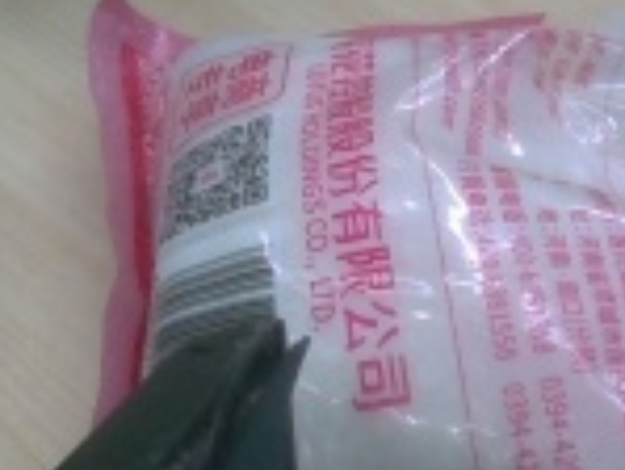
Not the pixel distance, the real one: how far is the spot at pixel x=325, y=186 from the bag located at x=551, y=329 (mm)?
approx. 42mm
Is the bag located at x=551, y=329 nearer the camera than the spot at pixel x=564, y=73, or is it the reverse?
the bag located at x=551, y=329
Is the spot at pixel x=497, y=52 more than 90mm from where the picture was taken? (Y/N)
Y
Does the spot at pixel x=589, y=371 appear deeper in the image than the spot at pixel x=354, y=73? (Y/N)
N
The spot at pixel x=136, y=295 or the spot at pixel x=35, y=241: which one is farther away from the camera?
the spot at pixel x=35, y=241
Give me the range from the camera to the spot at pixel x=325, y=186. Measure in mm.
approx. 143mm
